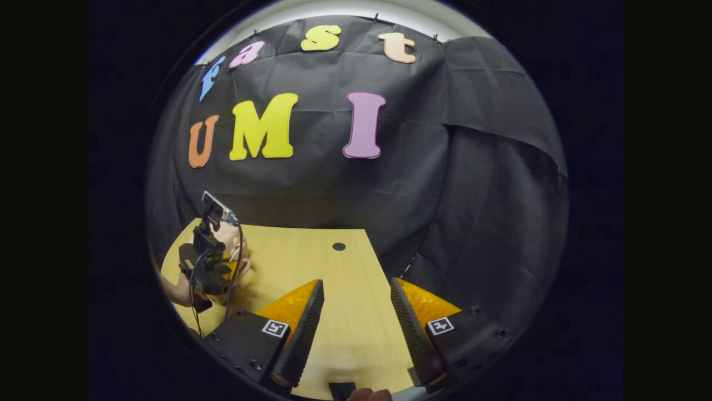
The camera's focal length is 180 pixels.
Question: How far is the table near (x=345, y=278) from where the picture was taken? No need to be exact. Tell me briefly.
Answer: The depth is 0.60 m.

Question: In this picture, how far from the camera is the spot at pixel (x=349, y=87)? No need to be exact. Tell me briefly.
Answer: 0.59 m or so.

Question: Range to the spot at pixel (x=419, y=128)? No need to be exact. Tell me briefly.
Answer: Approximately 0.73 m.

